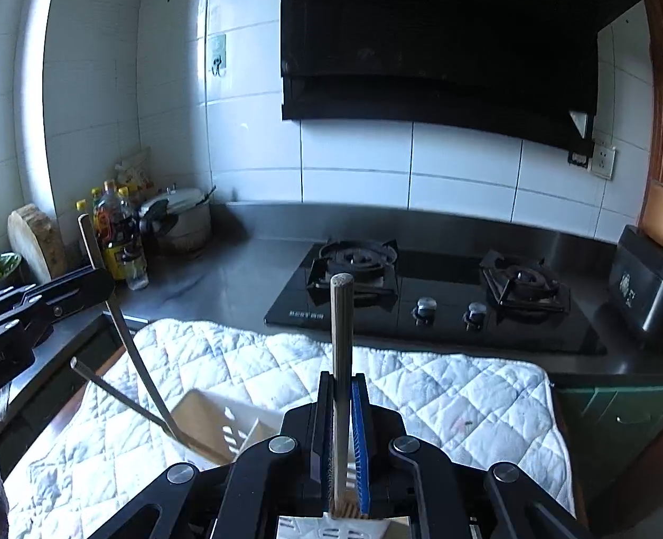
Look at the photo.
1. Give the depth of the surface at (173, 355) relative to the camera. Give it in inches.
19.7 inches
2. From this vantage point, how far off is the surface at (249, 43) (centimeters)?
81.5 centimeters
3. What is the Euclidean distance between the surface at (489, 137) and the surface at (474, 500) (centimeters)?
95.5 centimeters
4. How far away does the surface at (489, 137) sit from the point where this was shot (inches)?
31.4 inches
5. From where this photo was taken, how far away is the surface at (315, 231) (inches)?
39.9 inches
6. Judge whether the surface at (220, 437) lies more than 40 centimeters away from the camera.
nope
